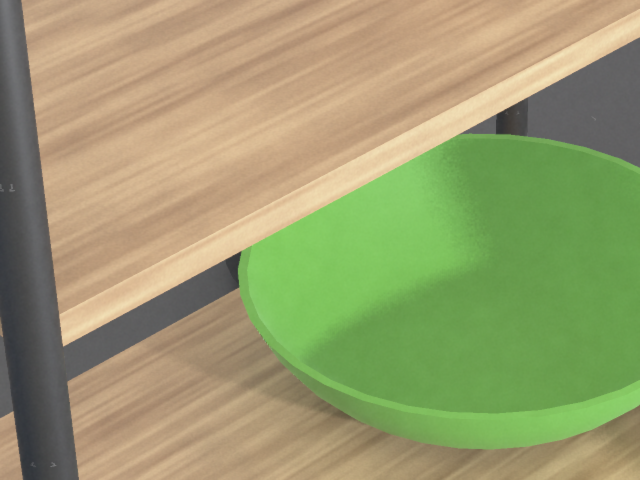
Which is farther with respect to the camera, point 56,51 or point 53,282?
point 56,51

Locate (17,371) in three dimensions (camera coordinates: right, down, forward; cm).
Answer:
(-6.2, 2.7, 47.0)

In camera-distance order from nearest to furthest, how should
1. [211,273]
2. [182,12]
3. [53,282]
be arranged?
[53,282] → [182,12] → [211,273]

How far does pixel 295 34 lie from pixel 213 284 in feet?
1.93

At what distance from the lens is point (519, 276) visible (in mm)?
794

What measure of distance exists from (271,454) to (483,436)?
0.259 feet

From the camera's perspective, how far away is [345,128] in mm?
530

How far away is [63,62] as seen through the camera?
0.56 metres

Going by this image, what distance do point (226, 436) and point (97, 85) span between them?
21.6 centimetres

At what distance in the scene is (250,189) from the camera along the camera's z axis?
510 mm

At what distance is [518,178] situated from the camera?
0.80 metres

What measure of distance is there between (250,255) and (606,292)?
0.12 meters

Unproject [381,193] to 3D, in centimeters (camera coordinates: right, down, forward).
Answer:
(2.1, -1.6, 79.8)

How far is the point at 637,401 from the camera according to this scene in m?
0.70

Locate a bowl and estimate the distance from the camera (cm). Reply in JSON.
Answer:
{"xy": [464, 294], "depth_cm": 79.0}

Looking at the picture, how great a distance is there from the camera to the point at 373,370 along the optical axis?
75.7 cm

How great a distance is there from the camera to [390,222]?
798 mm

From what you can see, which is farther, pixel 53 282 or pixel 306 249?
pixel 306 249
